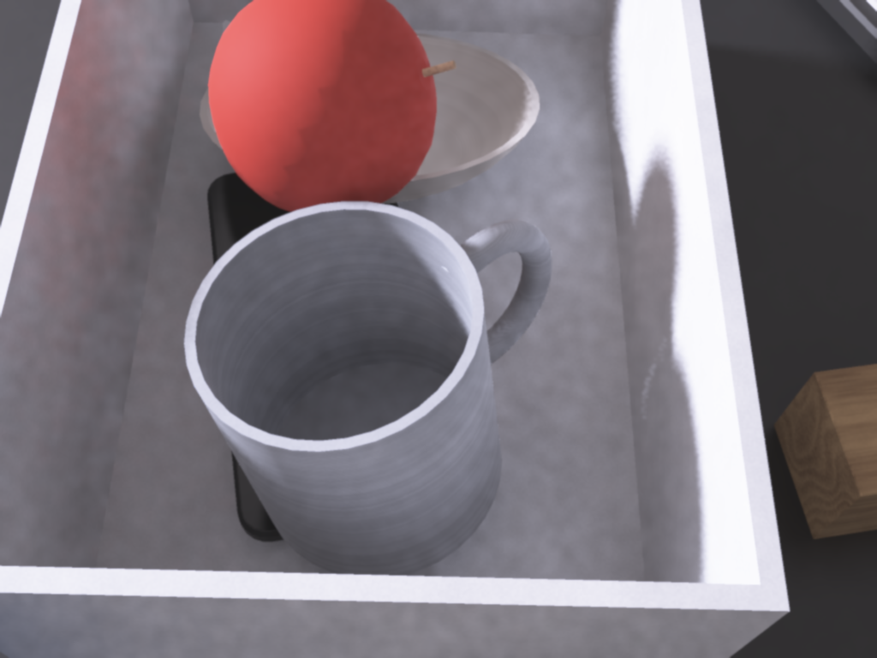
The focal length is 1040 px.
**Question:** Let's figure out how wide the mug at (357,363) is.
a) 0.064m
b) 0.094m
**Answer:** b)

